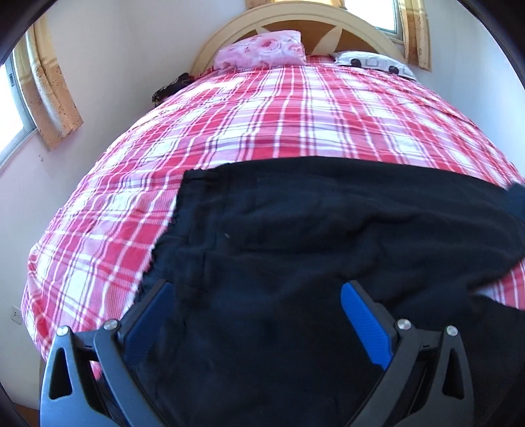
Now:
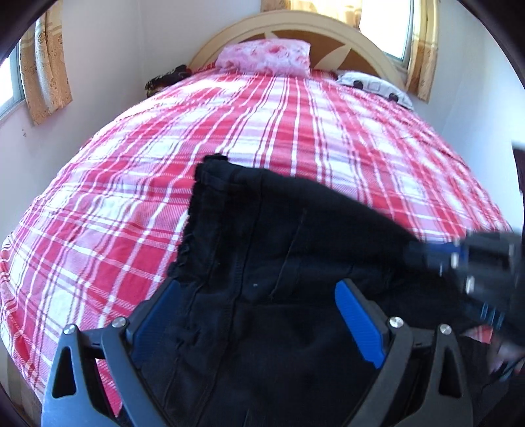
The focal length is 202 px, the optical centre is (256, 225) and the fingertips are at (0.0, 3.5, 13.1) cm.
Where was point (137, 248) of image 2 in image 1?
[139, 227]
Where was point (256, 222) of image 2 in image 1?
[226, 197]
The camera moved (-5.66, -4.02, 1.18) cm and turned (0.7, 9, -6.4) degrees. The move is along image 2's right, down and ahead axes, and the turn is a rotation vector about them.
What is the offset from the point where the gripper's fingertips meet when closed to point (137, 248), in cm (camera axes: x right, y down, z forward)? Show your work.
Match in image 1: (139, 227)
Lens distortion: too large to triangulate
Depth by eye ≈ 19.8 cm
Right of the camera ≈ -13.4 cm
Down from the camera ≈ 2.6 cm
Offset = (right, down, depth) - fingertips = (-13.4, 2.6, 19.8) - (0.0, 3.5, 13.1) = (-13.4, -0.9, 6.7) cm
Between the fingers? no
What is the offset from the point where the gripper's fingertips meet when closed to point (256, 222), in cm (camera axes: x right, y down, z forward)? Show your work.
Match in image 1: (226, 197)
Lens distortion: small
With the camera's turn undone = (226, 197) rotated by (-0.7, -9, 6.4) degrees = (196, 193)
Disparity in x = 196 - 256 = -60 px
Pixels from centre = 196 - 256 = -60 px
Depth = (focal length · move right - pixels from centre · move ahead) / disparity = (202 · (-5.66) - (-60) · 1.18) / (-60) = (-1143.32 - (-70.8)) / (-60) = -1072.52 / (-60) = 17.9 cm
Right of the camera = (x - centre x) · depth / focal length = (256 - 256) · 17.9 / 202 = 0.0 cm
Down from the camera = (y - centre y) · depth / focal length = (222 - 225) · 17.9 / 202 = -0.3 cm
Offset = (right, down, depth) - fingertips = (0.0, -0.3, 17.9) - (0.0, 3.5, 13.1) = (0.0, -3.8, 4.8) cm
Between the fingers? no
